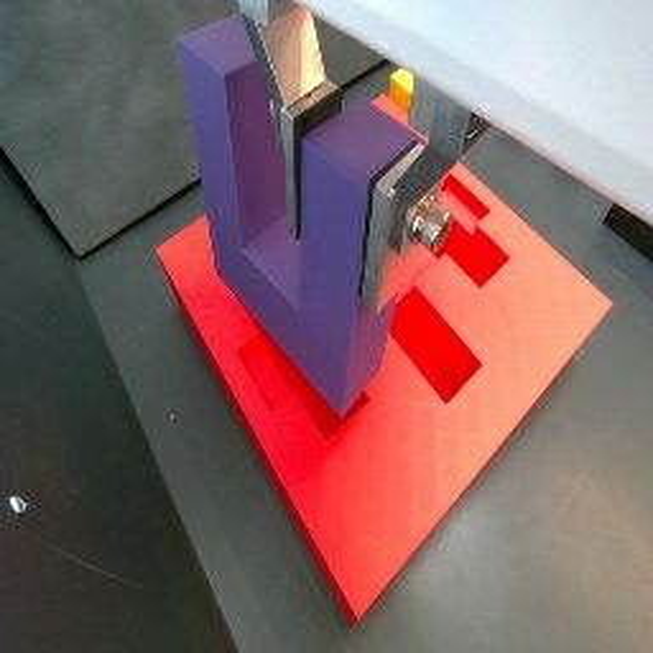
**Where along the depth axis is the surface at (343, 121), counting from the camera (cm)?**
13.7 cm

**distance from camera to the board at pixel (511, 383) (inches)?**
9.6 in

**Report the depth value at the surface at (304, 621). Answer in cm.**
24.0 cm

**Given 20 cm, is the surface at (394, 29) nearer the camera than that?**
yes

